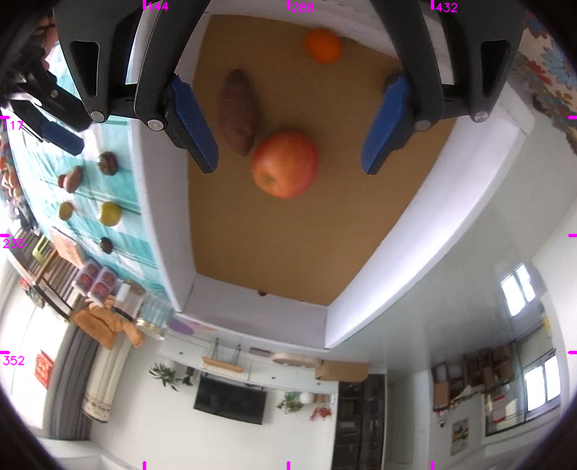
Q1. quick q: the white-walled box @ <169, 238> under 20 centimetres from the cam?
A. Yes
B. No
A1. B.

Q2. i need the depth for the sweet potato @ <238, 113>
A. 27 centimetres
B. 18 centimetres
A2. B.

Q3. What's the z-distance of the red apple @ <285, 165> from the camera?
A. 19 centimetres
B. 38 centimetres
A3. A.

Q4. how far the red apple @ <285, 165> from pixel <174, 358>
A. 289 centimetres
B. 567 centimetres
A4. A.

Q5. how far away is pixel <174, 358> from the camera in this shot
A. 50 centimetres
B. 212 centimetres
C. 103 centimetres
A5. B.

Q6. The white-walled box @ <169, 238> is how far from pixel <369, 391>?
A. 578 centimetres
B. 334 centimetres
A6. B.

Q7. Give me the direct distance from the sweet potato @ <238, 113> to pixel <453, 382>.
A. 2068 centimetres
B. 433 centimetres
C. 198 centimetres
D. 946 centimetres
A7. B.

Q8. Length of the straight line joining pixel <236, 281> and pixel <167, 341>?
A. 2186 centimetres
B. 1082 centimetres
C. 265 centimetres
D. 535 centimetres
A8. C.

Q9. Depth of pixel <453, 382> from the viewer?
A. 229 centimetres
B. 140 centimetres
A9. A.

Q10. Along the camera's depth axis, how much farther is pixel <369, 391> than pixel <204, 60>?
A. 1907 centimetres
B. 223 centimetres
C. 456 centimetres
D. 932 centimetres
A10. B.

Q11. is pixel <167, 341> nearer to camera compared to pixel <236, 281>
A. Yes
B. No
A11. B.

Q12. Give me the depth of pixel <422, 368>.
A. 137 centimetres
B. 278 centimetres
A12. B.

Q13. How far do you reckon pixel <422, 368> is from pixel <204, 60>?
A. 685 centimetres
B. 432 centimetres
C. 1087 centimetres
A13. B.

